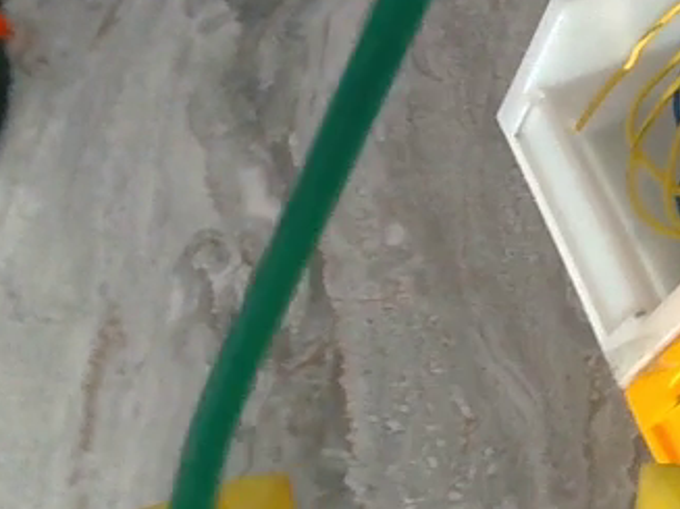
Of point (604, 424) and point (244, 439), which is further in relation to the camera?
point (244, 439)

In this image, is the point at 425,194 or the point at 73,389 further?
the point at 73,389

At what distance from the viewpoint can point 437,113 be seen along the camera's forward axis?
1.222 feet

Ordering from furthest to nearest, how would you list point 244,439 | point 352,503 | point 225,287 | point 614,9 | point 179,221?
1. point 179,221
2. point 225,287
3. point 244,439
4. point 352,503
5. point 614,9

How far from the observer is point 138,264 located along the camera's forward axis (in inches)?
16.79

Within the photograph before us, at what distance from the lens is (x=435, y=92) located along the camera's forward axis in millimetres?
378

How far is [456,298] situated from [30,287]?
0.798 ft

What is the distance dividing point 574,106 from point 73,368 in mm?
272

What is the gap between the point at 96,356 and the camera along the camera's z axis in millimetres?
416

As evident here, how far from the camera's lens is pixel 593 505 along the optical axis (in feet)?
0.919

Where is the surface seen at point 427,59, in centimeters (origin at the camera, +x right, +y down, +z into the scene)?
(4.2, -9.5, 38.7)

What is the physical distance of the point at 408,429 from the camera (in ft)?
1.064

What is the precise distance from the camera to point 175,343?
0.396 meters

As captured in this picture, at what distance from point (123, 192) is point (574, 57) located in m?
0.263

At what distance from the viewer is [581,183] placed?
0.912 feet

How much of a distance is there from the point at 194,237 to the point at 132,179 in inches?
2.45

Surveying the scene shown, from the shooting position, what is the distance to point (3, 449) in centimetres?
42.3

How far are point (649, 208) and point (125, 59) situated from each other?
33.2 centimetres

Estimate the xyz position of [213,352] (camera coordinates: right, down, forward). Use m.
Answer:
(-0.056, 0.044, 0.385)

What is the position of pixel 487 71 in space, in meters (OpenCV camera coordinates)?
(0.068, -0.085, 0.368)

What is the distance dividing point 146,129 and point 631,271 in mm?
295

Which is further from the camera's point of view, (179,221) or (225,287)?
(179,221)

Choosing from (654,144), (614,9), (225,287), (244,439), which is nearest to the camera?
(614,9)
